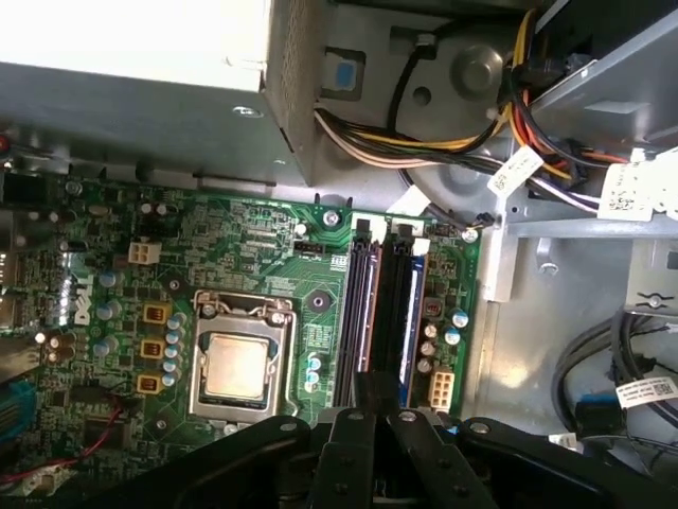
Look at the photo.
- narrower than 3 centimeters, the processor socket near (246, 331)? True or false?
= False
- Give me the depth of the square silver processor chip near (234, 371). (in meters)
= 0.214
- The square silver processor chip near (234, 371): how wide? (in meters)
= 0.031
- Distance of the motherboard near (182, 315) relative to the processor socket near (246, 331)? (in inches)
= 1.3
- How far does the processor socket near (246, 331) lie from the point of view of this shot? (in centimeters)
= 21.4
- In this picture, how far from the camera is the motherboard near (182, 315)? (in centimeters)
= 21.5
